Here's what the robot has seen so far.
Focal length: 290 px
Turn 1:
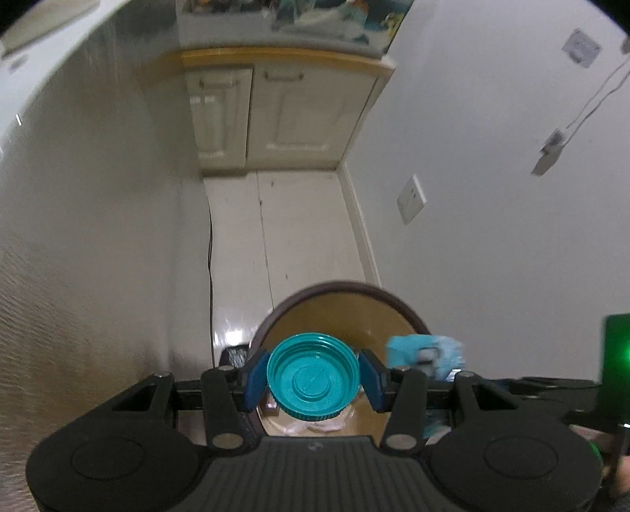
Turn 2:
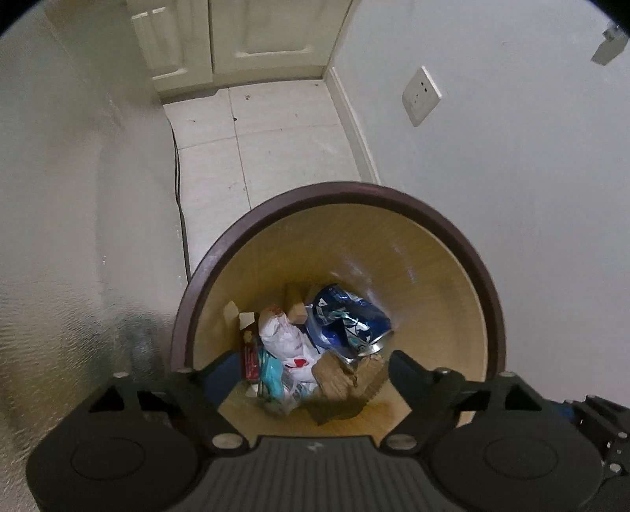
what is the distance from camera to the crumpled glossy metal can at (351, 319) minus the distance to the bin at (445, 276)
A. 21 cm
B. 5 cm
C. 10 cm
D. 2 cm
C
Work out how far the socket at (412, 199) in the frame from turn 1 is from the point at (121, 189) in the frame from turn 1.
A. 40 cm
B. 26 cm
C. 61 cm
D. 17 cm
C
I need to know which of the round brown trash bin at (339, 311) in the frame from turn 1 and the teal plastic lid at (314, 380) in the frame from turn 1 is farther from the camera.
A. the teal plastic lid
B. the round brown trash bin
B
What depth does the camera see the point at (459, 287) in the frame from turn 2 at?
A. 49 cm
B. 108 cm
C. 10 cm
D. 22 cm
D
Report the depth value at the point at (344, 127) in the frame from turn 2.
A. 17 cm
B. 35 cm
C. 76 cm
C
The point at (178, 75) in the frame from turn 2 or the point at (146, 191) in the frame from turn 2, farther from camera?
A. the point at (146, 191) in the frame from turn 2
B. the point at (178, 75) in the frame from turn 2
B
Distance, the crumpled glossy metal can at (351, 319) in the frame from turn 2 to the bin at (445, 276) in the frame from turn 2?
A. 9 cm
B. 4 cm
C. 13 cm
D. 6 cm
C
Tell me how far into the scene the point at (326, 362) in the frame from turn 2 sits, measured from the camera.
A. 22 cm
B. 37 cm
B
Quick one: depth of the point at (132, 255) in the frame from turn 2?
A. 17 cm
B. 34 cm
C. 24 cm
B
